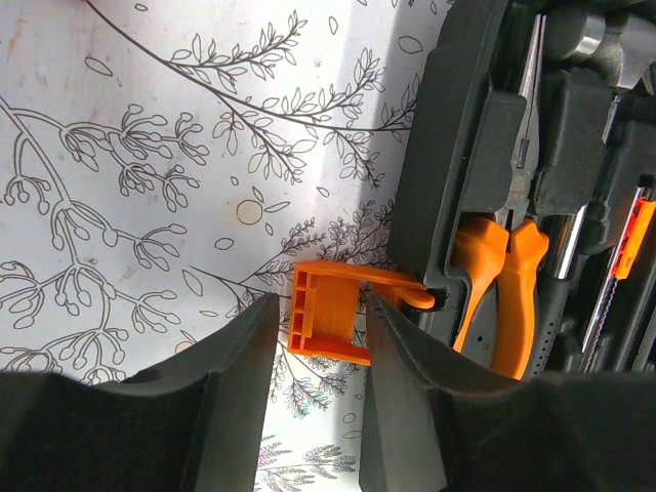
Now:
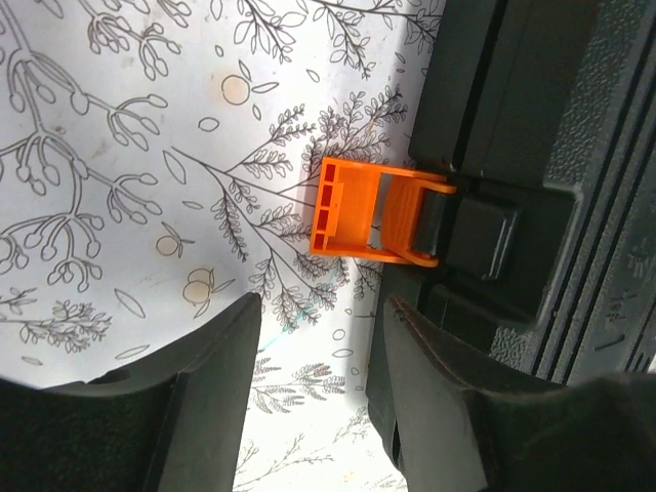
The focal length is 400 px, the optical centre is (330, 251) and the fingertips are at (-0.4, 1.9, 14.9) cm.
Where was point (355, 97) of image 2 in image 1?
[364, 206]
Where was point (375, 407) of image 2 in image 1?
[368, 486]
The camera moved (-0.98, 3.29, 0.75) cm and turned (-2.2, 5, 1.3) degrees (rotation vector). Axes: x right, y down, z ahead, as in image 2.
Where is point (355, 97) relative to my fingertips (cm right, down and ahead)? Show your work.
Same point in image 1: (364, 206)
Lens distortion: small
With the camera's turn undone = (364, 206) rotated by (2.2, -5, -1.3) degrees = (328, 190)
Shift in y = 190 - 97 = 93 px
Pixels from centre = 190 - 251 = -61 px
Depth = (focal length · move down - pixels from centre · move ahead) / shift = (400 · 3.29 - (-61) · 0.75) / 93 = (1316 - (-45.75)) / 93 = 1361.75 / 93 = 14.6 cm
Right of the camera = (x - centre x) · depth / focal length = (355 - 330) · 14.6 / 400 = 0.9 cm
Down from the camera = (y - centre y) · depth / focal length = (97 - 251) · 14.6 / 400 = -5.6 cm
Offset = (right, down, depth) - fingertips = (0.9, -5.6, 14.6) - (-0.4, 1.9, 14.9) = (1.3, -7.5, -0.3) cm
Would the fingertips close on that exact spot? no
